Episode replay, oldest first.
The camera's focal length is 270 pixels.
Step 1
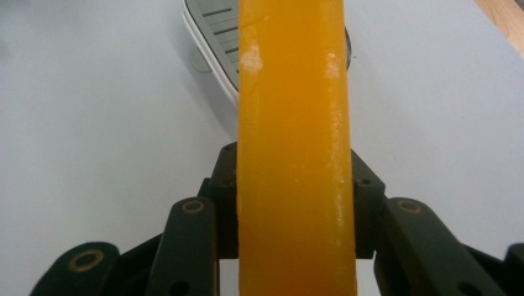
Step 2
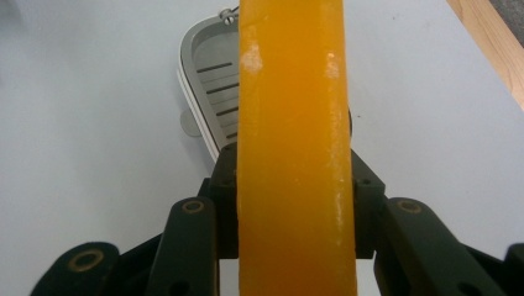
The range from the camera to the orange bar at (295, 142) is 7.0 cm.
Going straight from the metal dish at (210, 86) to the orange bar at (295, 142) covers 11.9 cm.
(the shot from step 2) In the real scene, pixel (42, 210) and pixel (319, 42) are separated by 23.0 cm, point to point.
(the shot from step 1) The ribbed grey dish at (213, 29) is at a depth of 18.4 cm.
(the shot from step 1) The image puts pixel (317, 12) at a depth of 7.3 cm.
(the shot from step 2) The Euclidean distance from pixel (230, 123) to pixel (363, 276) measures 14.8 cm.
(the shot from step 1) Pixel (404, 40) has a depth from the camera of 23.6 cm.
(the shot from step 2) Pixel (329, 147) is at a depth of 7.0 cm.
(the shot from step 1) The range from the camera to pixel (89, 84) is 21.7 cm.
